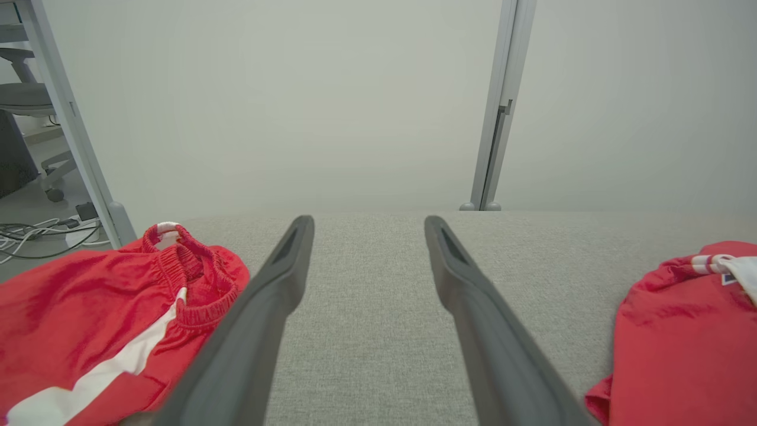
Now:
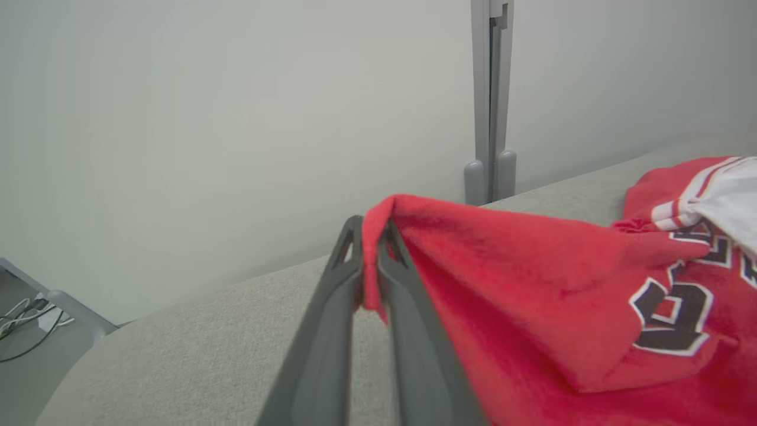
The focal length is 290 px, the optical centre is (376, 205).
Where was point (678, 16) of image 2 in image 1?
[629, 142]
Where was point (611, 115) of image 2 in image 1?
[574, 200]
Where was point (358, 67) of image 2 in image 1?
[407, 110]
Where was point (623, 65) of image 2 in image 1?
[586, 165]
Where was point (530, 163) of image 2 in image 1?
[508, 218]
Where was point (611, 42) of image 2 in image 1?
[579, 146]
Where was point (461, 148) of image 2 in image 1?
[460, 189]
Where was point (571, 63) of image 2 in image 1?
[549, 153]
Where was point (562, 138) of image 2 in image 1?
[535, 206]
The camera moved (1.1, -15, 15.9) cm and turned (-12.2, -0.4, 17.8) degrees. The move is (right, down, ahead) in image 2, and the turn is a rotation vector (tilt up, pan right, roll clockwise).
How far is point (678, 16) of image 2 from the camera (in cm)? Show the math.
Match in image 1: (629, 142)
Lens distortion: too large to triangulate
Depth ≈ 44.0 cm
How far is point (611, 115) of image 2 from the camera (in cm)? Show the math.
Match in image 1: (574, 200)
Lens distortion: too large to triangulate
Depth ≈ 54.2 cm
